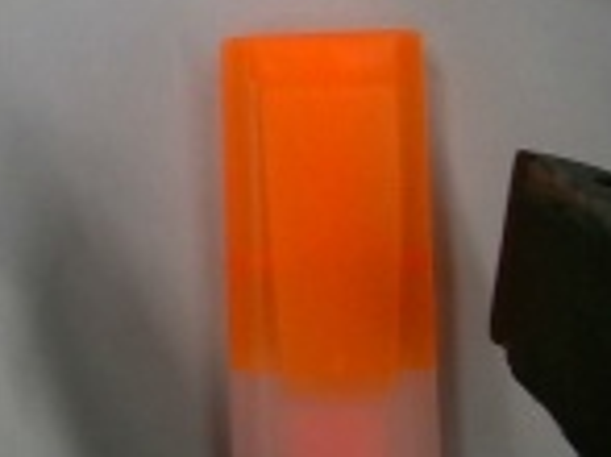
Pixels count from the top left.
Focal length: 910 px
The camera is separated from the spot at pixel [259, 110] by 10 cm.
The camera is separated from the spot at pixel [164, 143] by 11 cm.
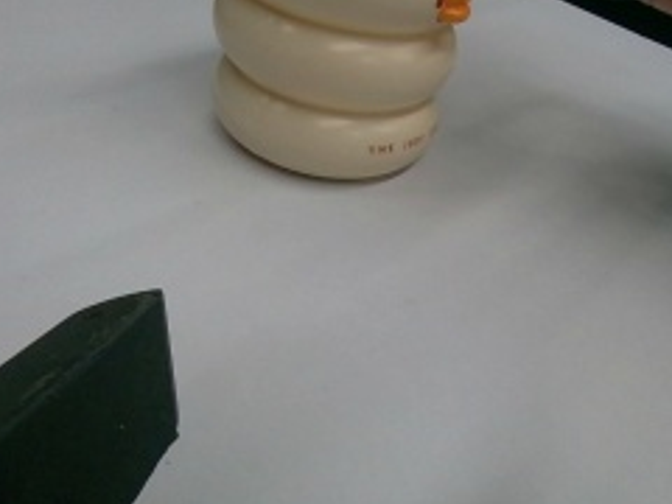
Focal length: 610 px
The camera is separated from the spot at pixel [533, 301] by 23 cm.
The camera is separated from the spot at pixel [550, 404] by 19 cm.
